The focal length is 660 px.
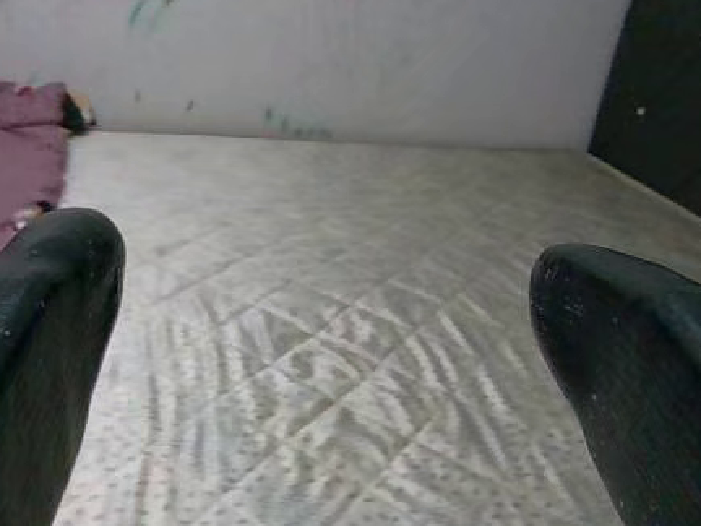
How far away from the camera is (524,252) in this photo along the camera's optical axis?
1174 millimetres

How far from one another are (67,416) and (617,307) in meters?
0.070

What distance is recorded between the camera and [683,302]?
0.079m

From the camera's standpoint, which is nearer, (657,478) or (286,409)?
(657,478)

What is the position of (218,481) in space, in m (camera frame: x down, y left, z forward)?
(0.203, 0.124, 0.619)

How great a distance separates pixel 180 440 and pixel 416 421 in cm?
25.4

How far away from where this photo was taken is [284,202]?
3.970 ft

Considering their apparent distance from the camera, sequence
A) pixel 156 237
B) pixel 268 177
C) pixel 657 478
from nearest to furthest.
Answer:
pixel 657 478
pixel 156 237
pixel 268 177

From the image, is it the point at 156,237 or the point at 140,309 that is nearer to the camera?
the point at 140,309

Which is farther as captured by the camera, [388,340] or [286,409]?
[388,340]

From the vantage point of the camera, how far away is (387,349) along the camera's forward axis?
2.779 ft

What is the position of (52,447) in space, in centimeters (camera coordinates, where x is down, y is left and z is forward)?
(2.2, 3.6, 7.7)

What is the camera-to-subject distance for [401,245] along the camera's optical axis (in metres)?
1.123

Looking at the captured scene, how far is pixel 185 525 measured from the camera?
1.882 feet

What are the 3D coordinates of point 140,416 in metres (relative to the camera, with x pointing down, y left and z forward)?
(0.158, 0.218, 0.674)

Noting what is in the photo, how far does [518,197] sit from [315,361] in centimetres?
77.9

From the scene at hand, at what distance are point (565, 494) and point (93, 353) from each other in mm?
673

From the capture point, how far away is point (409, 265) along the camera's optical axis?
106.0cm

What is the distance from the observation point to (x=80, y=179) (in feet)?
3.824

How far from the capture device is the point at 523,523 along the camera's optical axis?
638 mm

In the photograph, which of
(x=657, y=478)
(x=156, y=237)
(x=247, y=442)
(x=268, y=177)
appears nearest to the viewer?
(x=657, y=478)

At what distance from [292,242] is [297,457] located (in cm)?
46.9
